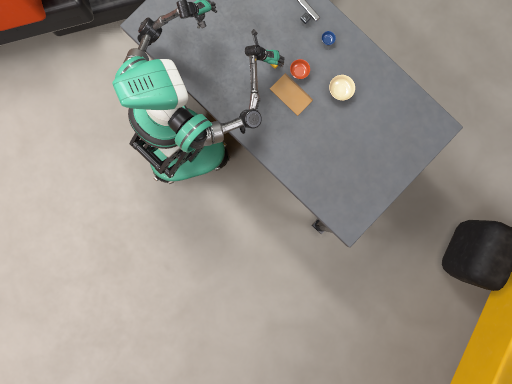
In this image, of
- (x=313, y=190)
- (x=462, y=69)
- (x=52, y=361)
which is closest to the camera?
(x=313, y=190)

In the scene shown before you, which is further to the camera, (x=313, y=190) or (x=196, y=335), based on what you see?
(x=196, y=335)

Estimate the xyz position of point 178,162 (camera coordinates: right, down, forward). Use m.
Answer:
(-0.491, -0.187, 2.325)

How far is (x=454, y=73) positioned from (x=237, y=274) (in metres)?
2.361

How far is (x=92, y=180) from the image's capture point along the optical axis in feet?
9.335

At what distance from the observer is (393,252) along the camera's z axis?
112.96 inches

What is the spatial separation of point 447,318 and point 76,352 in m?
2.853

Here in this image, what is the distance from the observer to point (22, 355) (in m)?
2.764

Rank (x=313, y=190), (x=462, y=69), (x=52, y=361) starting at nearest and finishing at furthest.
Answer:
(x=313, y=190)
(x=52, y=361)
(x=462, y=69)

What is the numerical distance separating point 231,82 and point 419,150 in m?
1.127

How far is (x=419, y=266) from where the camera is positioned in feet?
9.410

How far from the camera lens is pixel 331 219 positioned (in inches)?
80.31

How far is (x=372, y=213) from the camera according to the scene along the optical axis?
204.7cm

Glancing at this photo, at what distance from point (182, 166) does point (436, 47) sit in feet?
7.347

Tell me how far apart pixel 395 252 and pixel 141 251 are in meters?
1.971

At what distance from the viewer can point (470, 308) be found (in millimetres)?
2860

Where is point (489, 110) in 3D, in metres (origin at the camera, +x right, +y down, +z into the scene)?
(1.874, -0.654, 2.947)

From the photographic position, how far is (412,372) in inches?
111.17

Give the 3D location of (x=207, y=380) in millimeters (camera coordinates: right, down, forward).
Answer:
(-368, 1430, 2786)

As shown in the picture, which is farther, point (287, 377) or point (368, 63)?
point (287, 377)

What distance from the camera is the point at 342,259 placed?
2857 mm

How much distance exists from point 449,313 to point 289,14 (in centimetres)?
247.6
